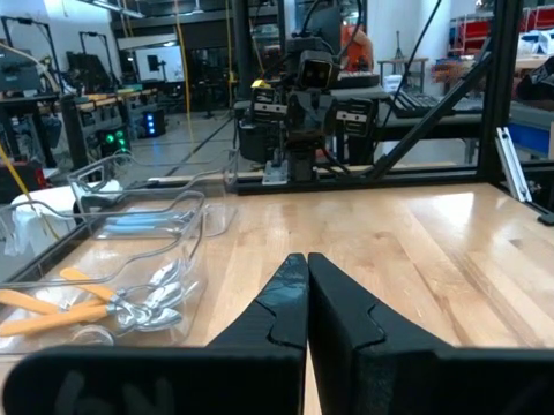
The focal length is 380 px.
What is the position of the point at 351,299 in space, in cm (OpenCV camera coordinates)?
(1.5, 1.8, 7.5)

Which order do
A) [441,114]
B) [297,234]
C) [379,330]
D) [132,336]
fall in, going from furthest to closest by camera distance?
1. [441,114]
2. [297,234]
3. [132,336]
4. [379,330]

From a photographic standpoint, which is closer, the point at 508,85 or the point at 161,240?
the point at 161,240

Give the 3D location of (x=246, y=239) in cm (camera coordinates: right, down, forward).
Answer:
(-4.4, 4.5, 53.2)

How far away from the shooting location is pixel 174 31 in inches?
161.08

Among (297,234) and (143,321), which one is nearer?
(143,321)

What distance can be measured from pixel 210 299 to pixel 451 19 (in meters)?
3.808

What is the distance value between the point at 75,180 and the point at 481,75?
731mm

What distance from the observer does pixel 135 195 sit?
0.728 metres

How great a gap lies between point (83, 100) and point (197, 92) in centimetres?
122.9

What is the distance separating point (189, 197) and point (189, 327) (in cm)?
36.9

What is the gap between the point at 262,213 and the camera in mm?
618

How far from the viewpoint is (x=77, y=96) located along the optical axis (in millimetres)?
3456

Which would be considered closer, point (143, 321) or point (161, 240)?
point (143, 321)

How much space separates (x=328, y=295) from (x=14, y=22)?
490.5cm

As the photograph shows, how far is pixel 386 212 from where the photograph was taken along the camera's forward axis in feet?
1.949

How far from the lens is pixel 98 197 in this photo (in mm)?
666

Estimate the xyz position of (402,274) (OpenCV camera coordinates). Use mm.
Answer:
(141, 76, 424)

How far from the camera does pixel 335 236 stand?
0.525m

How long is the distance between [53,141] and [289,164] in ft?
11.830

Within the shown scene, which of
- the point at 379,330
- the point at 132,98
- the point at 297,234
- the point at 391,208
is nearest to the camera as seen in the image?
the point at 379,330

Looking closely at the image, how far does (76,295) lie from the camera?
0.412 m

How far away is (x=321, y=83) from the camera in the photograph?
1.856 feet
